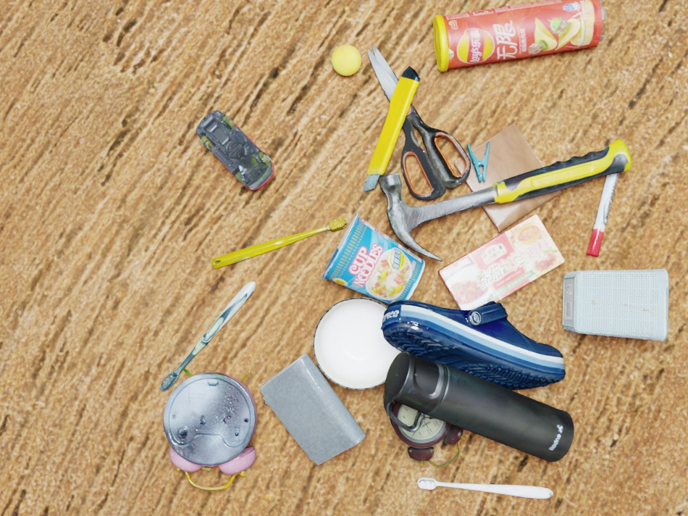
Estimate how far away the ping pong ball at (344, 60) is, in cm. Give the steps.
Edge pixels: (346, 44), (346, 76)
True size across the view ≈ 4.3 cm
Size in the image = 76 − 44 = 32 px
Focal length ≈ 660 px
Depth = focal length × true size / size in the image = 660 × 4.3 / 32 = 88.7 cm
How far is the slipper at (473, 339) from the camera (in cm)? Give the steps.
Edge pixels: (384, 311), (565, 375)
True size across the view ≈ 24.1 cm
Size in the image = √((565 − 384)² + (375 − 311)²) = 192 px
Depth = focal length × true size / size in the image = 660 × 24.1 / 192 = 82.8 cm
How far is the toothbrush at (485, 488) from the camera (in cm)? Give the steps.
Edge pixels: (417, 483), (553, 494)
True size across the view ≈ 18.1 cm
Size in the image = √((553 − 417)² + (494 − 483)²) = 136 px
Depth = focal length × true size / size in the image = 660 × 18.1 / 136 = 87.8 cm
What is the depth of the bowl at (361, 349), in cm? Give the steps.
Edge pixels: (356, 297), (356, 389)
True size across the view ≈ 12.0 cm
Size in the image = 389 − 297 = 92 px
Depth = focal length × true size / size in the image = 660 × 12.0 / 92 = 86.1 cm
